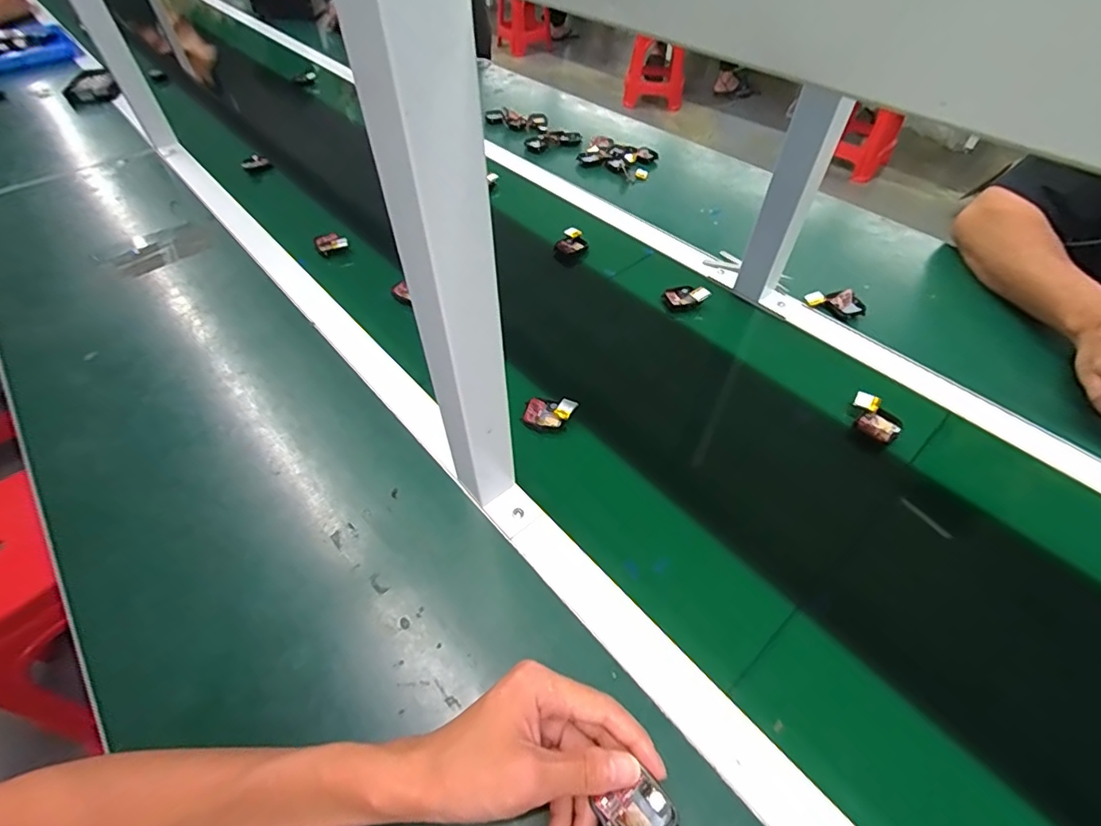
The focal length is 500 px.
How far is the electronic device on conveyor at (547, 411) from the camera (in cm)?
52.0
